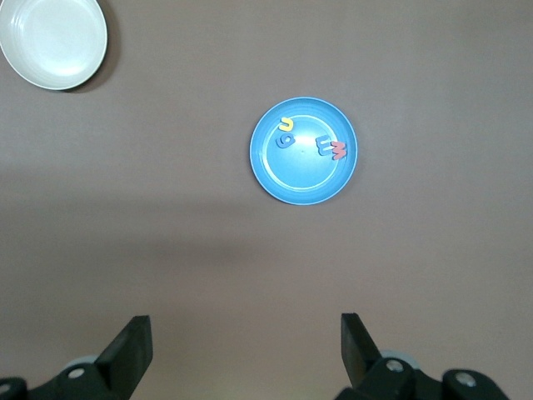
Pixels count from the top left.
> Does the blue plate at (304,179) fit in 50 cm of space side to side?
yep
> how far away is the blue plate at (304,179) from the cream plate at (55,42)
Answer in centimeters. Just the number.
53.2
